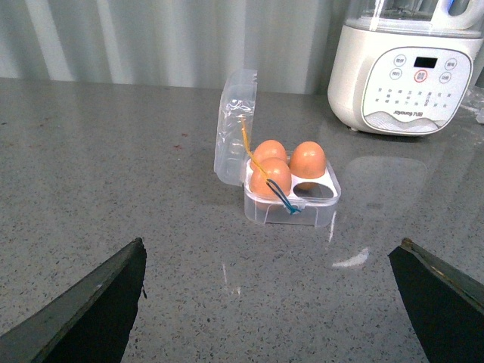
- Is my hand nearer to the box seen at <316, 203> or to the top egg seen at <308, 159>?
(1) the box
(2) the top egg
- (1) the box
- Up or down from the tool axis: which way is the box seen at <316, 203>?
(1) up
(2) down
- (2) down
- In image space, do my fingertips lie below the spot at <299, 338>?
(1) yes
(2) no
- (2) no
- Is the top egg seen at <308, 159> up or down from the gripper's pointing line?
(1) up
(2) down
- (2) down
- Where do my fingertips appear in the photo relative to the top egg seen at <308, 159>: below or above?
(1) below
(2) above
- (1) below
